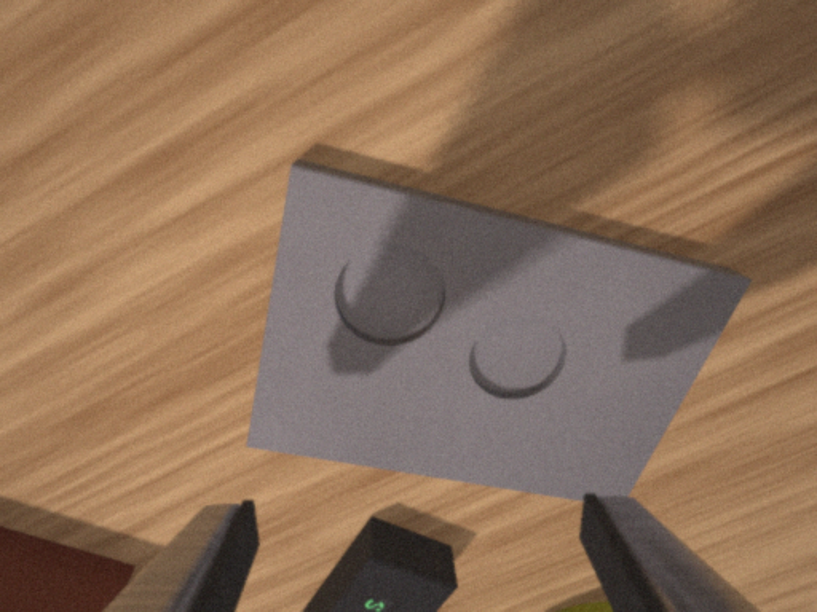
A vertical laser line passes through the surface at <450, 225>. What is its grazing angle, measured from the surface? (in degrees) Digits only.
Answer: 90
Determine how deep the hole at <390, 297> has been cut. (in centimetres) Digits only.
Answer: 0.4
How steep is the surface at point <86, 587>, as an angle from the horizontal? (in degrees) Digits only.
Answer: 90
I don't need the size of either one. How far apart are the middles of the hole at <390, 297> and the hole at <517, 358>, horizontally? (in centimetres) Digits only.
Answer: 3.8
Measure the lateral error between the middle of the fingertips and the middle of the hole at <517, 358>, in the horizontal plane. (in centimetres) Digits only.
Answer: 3.1
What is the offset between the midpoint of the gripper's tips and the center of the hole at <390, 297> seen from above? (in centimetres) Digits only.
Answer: 3.0
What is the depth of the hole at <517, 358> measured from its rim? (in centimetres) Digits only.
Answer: 0.4
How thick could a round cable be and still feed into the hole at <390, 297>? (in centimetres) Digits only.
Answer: 2.7
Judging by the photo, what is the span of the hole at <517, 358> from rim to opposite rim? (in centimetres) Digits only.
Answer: 2.6
